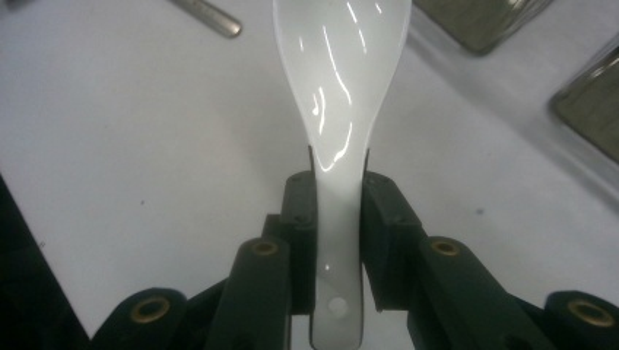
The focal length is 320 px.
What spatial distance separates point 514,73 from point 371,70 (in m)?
0.150

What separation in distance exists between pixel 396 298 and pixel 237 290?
3.8cm

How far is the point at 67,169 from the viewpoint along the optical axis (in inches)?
7.34

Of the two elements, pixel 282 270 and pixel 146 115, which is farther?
pixel 146 115

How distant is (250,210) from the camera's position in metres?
0.173

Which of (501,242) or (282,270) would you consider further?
(501,242)

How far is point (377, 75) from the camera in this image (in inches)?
3.23

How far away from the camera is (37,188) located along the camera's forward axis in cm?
18.5

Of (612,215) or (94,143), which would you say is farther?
(94,143)

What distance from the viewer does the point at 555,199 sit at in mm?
164

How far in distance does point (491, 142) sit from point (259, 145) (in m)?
0.130

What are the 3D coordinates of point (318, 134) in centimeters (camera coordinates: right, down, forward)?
(0.3, -1.0, 8.2)

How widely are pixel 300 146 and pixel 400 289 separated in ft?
0.391

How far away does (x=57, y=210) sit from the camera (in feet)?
0.591

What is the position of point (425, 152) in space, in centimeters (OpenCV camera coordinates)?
(6.4, -1.3, 17.5)

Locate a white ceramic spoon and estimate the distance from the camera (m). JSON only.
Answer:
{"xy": [339, 88], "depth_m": 0.081}

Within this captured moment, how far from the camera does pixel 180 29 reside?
8.14 inches

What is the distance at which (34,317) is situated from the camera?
169mm
